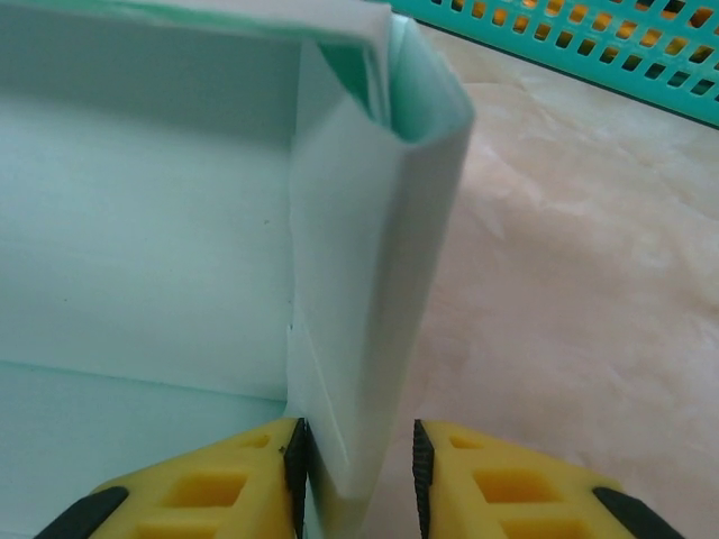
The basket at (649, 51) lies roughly 207 millimeters from the fingertips.
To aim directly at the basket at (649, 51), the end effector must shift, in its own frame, up.
